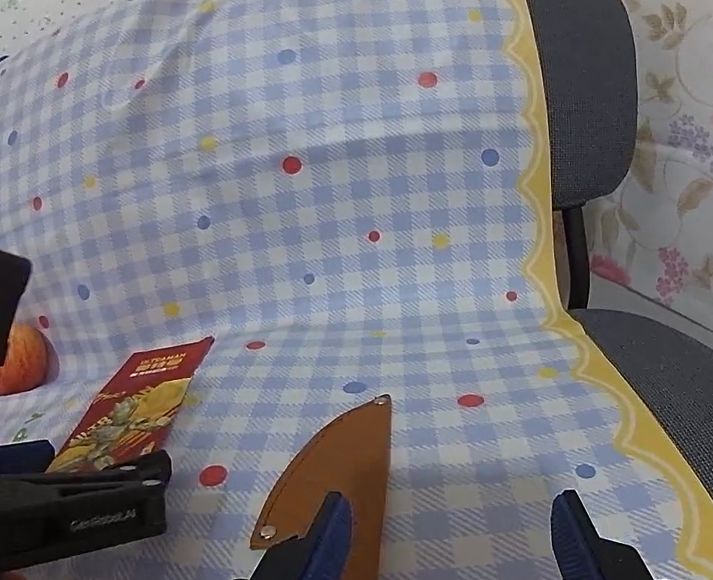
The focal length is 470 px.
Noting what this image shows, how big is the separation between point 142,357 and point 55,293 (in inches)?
5.31

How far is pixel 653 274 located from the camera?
1.540 ft

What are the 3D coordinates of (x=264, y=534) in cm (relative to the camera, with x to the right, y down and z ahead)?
(-4.3, 10.0, 17.5)

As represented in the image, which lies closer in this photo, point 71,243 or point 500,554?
point 500,554

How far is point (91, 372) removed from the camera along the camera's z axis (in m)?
0.418

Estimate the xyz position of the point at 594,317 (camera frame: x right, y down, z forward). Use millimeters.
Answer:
(191, 17, 341)

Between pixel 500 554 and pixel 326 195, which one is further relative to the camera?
pixel 326 195

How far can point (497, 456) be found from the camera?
0.211 m

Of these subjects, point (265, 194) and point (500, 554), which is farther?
point (265, 194)

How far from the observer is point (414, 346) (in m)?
0.339

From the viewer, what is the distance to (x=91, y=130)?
0.348 m

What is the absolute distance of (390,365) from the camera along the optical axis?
0.314 meters

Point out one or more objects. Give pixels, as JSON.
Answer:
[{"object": "brown sheath", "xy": [343, 485]}]

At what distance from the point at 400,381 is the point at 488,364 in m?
0.062

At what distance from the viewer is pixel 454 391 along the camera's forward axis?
0.273 meters

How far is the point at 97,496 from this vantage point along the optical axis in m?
0.141

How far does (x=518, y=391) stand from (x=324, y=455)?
124mm

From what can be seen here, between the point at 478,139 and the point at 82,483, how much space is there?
35.8cm
